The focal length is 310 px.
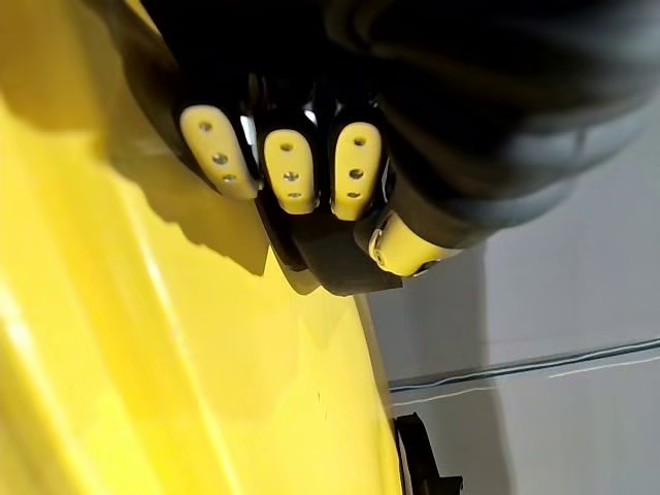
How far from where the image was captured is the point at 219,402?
0.070m

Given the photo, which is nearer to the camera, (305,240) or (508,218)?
(508,218)

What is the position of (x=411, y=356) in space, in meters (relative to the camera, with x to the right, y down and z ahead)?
(0.155, 0.211, 0.656)

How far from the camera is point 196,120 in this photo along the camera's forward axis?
6.2cm

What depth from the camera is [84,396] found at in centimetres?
5.7

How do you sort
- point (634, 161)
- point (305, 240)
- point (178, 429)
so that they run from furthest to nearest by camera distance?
point (634, 161), point (305, 240), point (178, 429)

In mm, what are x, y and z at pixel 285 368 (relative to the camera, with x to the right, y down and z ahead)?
(-17, 37, 102)

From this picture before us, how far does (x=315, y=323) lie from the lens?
13.4 centimetres

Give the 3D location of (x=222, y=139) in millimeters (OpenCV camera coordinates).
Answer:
(-24, -24, 66)

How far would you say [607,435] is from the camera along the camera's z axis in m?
0.709

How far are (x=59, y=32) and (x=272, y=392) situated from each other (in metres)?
0.098

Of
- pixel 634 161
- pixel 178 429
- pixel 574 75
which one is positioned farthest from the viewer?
pixel 634 161

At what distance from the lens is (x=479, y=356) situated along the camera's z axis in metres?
0.666

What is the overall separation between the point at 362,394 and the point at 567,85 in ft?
0.654

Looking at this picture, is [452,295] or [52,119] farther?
[452,295]

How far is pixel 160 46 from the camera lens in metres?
0.077

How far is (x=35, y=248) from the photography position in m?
0.059

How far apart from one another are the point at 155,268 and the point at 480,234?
76 millimetres

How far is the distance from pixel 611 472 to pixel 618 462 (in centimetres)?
3.0

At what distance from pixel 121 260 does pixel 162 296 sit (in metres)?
0.012

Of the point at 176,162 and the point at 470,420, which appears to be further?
the point at 470,420

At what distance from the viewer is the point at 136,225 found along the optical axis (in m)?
0.074
